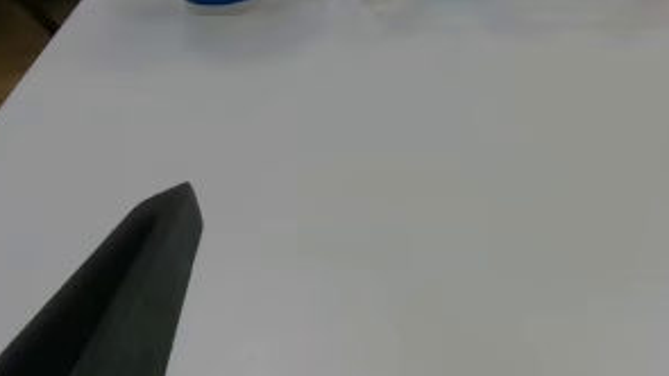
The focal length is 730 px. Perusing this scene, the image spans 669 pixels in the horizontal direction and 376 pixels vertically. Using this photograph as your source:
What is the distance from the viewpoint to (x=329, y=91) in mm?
421

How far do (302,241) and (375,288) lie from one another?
45 millimetres

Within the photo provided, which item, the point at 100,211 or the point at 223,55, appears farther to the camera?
the point at 223,55

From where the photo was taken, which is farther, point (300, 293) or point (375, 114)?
point (375, 114)

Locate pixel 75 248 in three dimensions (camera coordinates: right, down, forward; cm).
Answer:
(-11.4, 2.8, 34.4)

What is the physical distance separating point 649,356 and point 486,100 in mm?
183

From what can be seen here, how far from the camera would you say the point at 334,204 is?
1.135 ft

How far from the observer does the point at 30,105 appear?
17.36 inches

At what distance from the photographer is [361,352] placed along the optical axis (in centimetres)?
27.8

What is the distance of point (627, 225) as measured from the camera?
1.028ft

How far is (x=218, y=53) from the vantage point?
467 mm

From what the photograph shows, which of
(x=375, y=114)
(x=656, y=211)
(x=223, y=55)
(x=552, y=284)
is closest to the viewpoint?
(x=552, y=284)

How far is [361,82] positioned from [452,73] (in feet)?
0.172

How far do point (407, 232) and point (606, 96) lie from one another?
0.153 meters

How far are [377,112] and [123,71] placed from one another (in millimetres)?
161

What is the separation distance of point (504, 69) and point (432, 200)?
0.124 m

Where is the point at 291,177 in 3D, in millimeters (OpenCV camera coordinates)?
(-20, -4, 365)

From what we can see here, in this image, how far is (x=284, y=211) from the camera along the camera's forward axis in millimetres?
345

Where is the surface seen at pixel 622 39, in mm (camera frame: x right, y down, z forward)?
(177, -92, 438)

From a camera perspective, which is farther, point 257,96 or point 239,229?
point 257,96

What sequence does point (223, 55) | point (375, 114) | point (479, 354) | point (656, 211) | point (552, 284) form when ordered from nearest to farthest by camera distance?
point (479, 354), point (552, 284), point (656, 211), point (375, 114), point (223, 55)

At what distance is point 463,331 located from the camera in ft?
0.914

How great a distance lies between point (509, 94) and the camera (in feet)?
1.327
